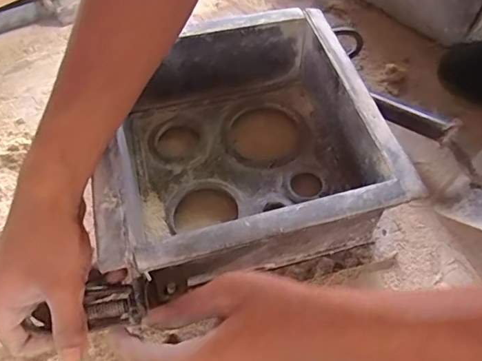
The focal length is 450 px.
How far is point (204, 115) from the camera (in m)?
0.361
